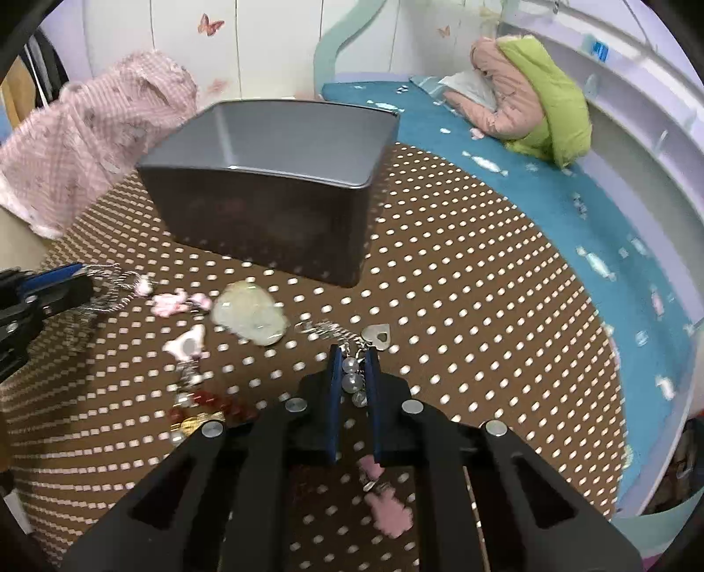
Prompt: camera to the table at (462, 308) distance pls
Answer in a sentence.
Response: Relative to the camera, the table at (462, 308) sits at a depth of 147 millimeters.

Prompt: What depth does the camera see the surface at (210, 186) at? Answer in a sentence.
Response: In camera coordinates, the surface at (210, 186) has a depth of 113 millimeters.

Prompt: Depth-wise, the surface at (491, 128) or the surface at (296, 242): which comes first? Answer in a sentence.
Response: Of the surface at (491, 128) and the surface at (296, 242), nearest the camera position is the surface at (296, 242).

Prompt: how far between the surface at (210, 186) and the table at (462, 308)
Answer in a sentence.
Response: The actual distance between the surface at (210, 186) and the table at (462, 308) is close to 150 millimeters.

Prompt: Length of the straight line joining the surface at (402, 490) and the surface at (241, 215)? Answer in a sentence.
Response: The real-world distance between the surface at (402, 490) and the surface at (241, 215) is approximately 152 millimeters.

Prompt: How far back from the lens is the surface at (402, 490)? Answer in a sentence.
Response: From the viewpoint of this photo, the surface at (402, 490) is 94 millimeters away.

